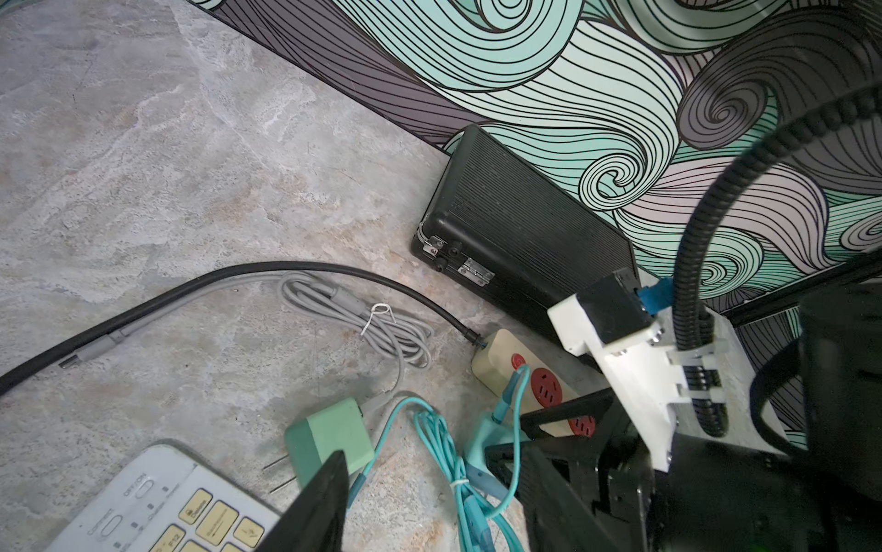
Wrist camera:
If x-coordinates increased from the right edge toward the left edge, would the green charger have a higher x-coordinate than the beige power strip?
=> yes
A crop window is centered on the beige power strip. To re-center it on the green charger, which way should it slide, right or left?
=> left
